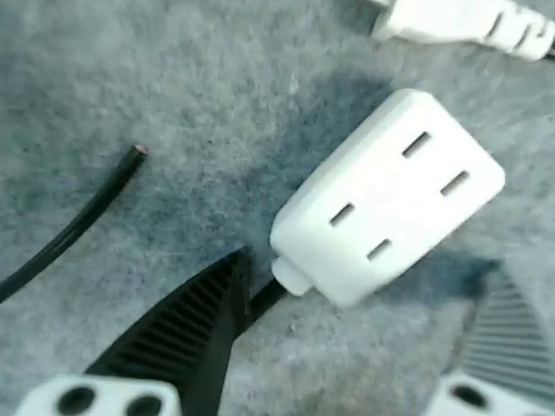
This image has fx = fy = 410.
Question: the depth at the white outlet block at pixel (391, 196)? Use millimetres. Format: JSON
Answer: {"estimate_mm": 103}

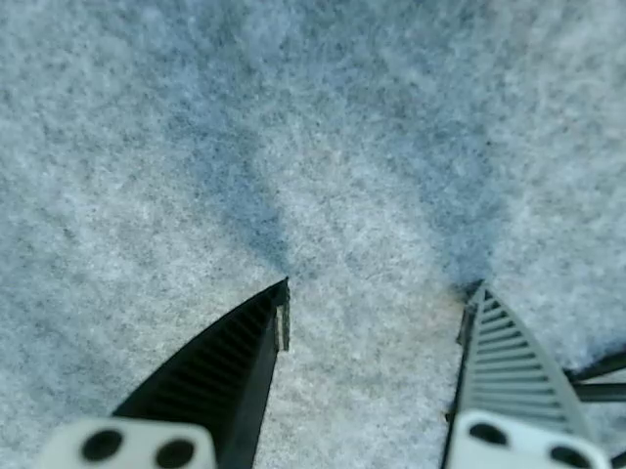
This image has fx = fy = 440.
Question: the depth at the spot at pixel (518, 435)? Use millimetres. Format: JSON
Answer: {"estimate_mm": 80}

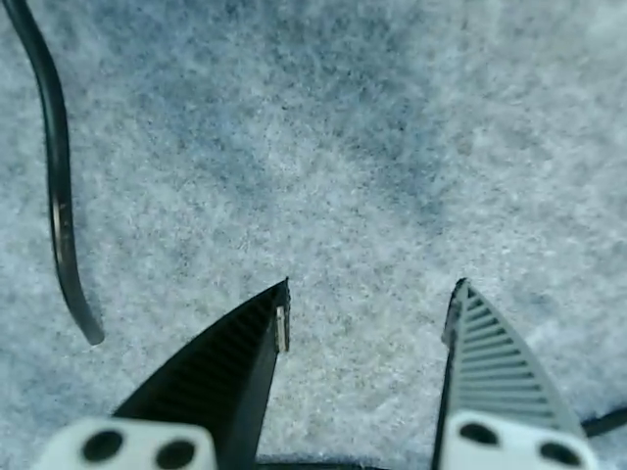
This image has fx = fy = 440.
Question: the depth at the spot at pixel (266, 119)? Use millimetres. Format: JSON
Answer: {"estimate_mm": 154}

